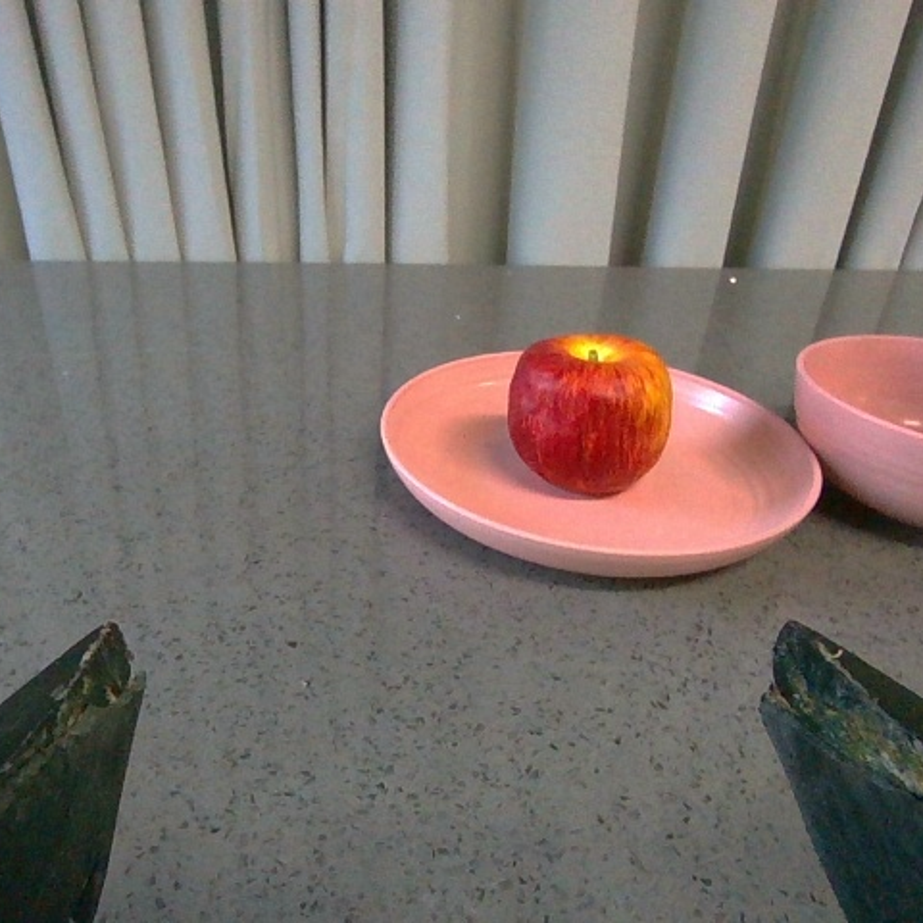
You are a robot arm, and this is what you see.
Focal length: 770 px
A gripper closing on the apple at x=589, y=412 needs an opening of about 6.7cm.
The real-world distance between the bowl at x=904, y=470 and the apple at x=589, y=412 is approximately 12.6cm.
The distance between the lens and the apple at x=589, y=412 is 31.2cm.
